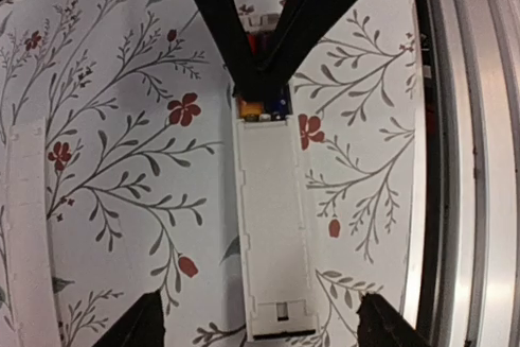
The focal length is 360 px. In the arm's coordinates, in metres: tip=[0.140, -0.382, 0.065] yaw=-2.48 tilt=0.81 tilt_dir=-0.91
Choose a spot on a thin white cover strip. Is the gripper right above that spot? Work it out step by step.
Thin white cover strip: pixel (32, 250)
Spot straight below the gripper: (262, 298)
Gap right in the picture ≈ -0.120 m
Gap up in the picture ≈ 0.011 m
Picture right, in the arm's axes = (cos(yaw), sin(yaw)) = (cos(-2.48), sin(-2.48)) = (-0.789, -0.614)
Picture up, in the arm's axes = (-sin(yaw), cos(yaw)) = (0.614, -0.789)
Move = gap right × picture right + gap up × picture up = -0.120 × (-0.789, -0.614) + 0.011 × (0.614, -0.789) = (0.101, 0.065) m
New position = tip + move = (0.140, -0.382) + (0.101, 0.065) = (0.241, -0.317) m
Distance to move = √(0.101² + 0.065²) = 0.120 m
Lined up (within 0.02 m)? 0.120 ≥ 0.02, so no
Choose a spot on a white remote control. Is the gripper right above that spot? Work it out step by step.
White remote control: pixel (273, 230)
Spot straight below the gripper: (262, 298)
Gap right in the picture ≈ 0.005 m
Gap up in the picture ≈ 0.026 m
Picture right, in the arm's axes = (cos(yaw), sin(yaw)) = (cos(-2.48), sin(-2.48)) = (-0.789, -0.614)
Picture up, in the arm's axes = (-sin(yaw), cos(yaw)) = (0.614, -0.789)
Move = gap right × picture right + gap up × picture up = 0.005 × (-0.789, -0.614) + 0.026 × (0.614, -0.789) = (0.012, -0.024) m
New position = tip + move = (0.140, -0.382) + (0.012, -0.024) = (0.152, -0.406) m
Distance to move = √(0.012² + (-0.024)²) = 0.027 m
Lined up (within 0.02 m)? 0.027 ≥ 0.02, so no
